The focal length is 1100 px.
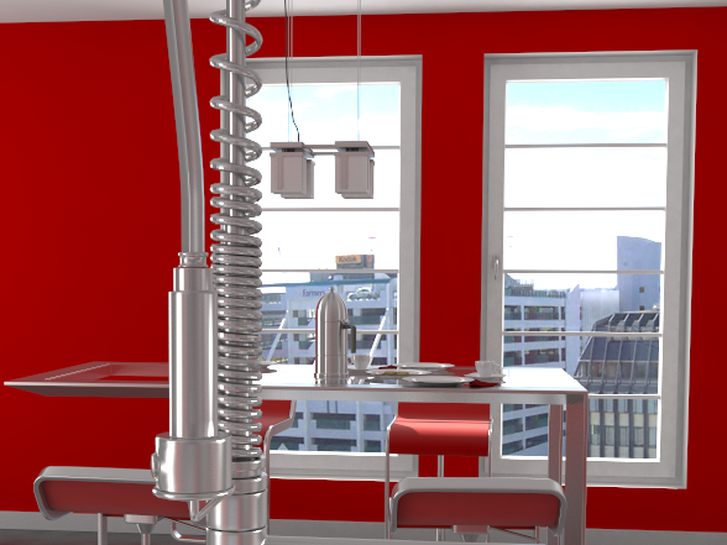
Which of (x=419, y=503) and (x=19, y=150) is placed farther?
(x=19, y=150)

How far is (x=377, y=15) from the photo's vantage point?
17.9ft

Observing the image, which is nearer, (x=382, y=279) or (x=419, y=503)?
(x=419, y=503)

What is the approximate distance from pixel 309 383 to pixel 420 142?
2575 millimetres

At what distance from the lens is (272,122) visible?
562 cm

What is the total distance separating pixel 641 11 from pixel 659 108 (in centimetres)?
47

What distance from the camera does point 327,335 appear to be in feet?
11.3

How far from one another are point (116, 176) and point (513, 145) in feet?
6.55

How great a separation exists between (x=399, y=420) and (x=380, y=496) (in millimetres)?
1178

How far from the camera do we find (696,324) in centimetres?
531

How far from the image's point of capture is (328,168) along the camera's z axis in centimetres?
560

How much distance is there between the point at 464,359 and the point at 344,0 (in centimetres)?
180

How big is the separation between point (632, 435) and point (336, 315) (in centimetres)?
254

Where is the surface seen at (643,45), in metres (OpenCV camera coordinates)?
(1.33, -1.08, 5.35)

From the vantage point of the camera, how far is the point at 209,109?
5525 millimetres

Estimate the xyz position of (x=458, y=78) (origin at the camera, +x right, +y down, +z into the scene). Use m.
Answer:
(0.46, -0.94, 5.42)

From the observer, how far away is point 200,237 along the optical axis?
596 millimetres

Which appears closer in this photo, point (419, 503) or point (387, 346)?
point (419, 503)

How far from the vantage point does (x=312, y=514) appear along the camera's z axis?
5.47m

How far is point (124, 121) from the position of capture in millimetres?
5562

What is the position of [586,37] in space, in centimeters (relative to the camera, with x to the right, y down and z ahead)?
(107, -112, 537)
